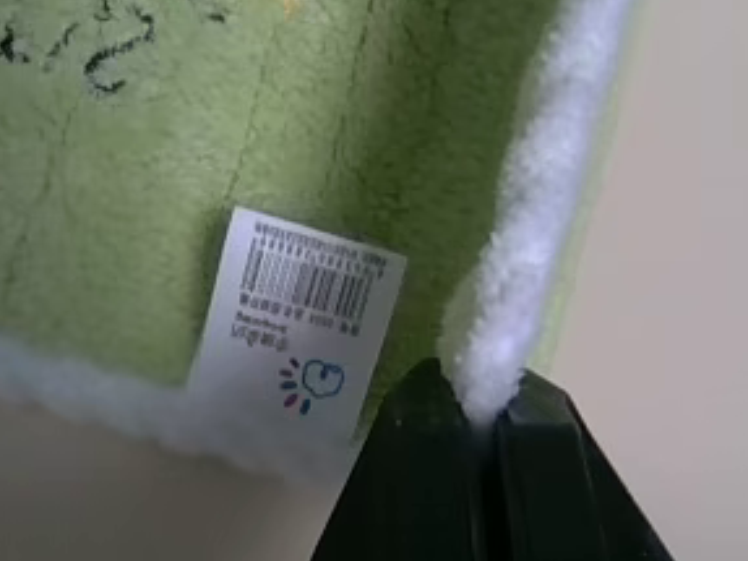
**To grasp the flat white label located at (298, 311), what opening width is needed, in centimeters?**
roughly 2.3 centimeters

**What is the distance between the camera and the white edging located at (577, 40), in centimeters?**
Its depth is about 10.8 centimeters.

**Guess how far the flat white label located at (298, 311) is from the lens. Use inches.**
5.2 inches, roughly.

